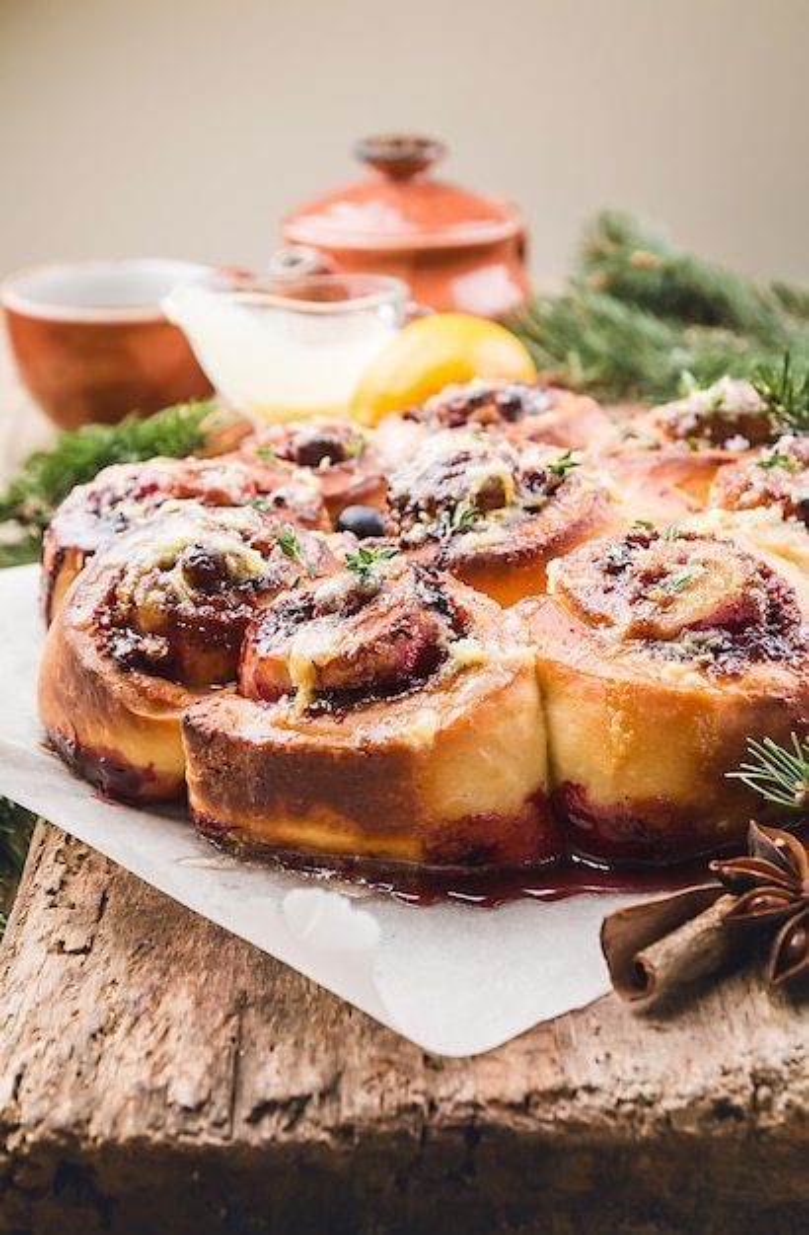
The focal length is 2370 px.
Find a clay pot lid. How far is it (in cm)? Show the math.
Pixel: (401, 206)
Endpoints: (287, 217), (514, 206)
Size in the image = sqrt((514 - 287)**2 + (217 - 206)**2) = 227 px
True size ~ 9.6 cm
Depth = focal length * true size / size in the image = 2370 * 9.6 / 227 = 100.2 cm
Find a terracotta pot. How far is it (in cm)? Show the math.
Pixel: (413, 231)
Endpoints: (302, 206), (523, 263)
Size in the image = sqrt((523 - 302)**2 + (263 - 206)**2) = 228 px
True size ~ 9.6 cm
Depth = focal length * true size / size in the image = 2370 * 9.6 / 228 = 99.8 cm
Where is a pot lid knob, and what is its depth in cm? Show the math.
Pixel: (399, 154)
Endpoints: (354, 152), (442, 154)
Size in the image = sqrt((442 - 354)**2 + (154 - 152)**2) = 88 px
True size ~ 3.7 cm
Depth = focal length * true size / size in the image = 2370 * 3.7 / 88 = 99.6 cm
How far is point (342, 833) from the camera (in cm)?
62.1
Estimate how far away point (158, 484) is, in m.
0.708
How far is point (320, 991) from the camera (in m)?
0.600
